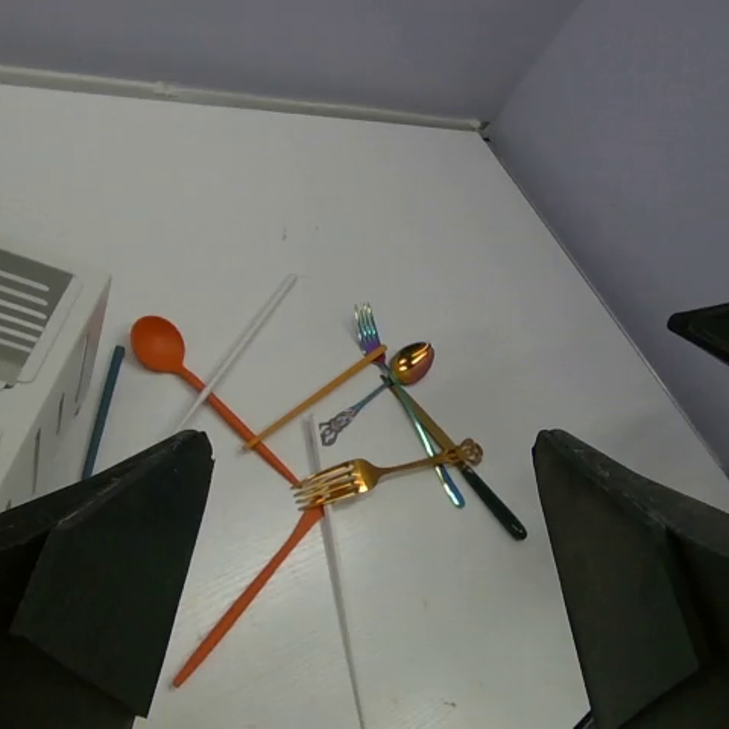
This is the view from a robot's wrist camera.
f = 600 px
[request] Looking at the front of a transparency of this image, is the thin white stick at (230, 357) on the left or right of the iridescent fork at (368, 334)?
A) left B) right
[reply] A
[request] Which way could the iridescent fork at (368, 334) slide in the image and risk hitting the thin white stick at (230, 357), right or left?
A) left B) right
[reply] A
